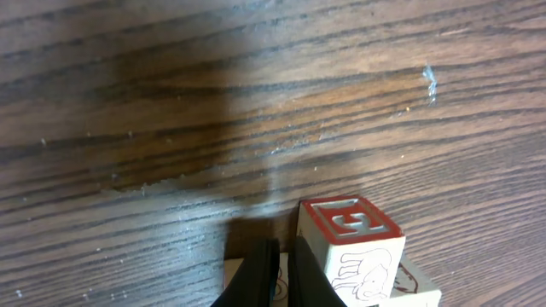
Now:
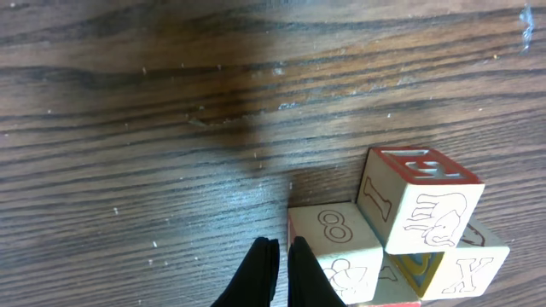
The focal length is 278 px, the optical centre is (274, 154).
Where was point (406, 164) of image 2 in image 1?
[333, 218]
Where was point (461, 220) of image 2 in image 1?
[388, 273]
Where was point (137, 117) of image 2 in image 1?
[39, 190]
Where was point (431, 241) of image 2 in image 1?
[362, 296]
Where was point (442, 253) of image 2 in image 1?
[377, 305]
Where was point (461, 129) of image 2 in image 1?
[387, 175]
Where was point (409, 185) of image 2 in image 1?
[331, 246]
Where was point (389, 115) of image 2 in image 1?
[315, 168]
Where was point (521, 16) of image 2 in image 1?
[424, 73]
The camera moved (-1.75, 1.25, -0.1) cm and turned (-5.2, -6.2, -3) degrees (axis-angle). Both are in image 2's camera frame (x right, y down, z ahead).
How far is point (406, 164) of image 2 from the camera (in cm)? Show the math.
Match in image 1: (333, 218)
Lens distortion: small
Without the rotation = (333, 218) rotated by (5.2, 6.2, 3) degrees = (361, 197)
Parallax in x = 361 - 406 = -45 px
Pixels from centre = 361 - 274 = 87 px
Depth = (focal length · move right - pixels from centre · move ahead) / parallax = (278 · (-1.75) - 87 · (-0.1)) / (-45) = (-486.5 - (-8.7)) / (-45) = -477.8 / (-45) = 10.6 cm
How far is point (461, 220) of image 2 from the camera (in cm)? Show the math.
Match in image 1: (388, 273)
Lens distortion: small
Without the rotation = (388, 273) rotated by (5.2, 6.2, 3) degrees = (414, 256)
Parallax in x = 414 - 461 = -47 px
Pixels from centre = 414 - 274 = 140 px
Depth = (focal length · move right - pixels from centre · move ahead) / parallax = (278 · (-1.75) - 140 · (-0.1)) / (-47) = (-486.5 - (-14)) / (-47) = -472.5 / (-47) = 10.1 cm
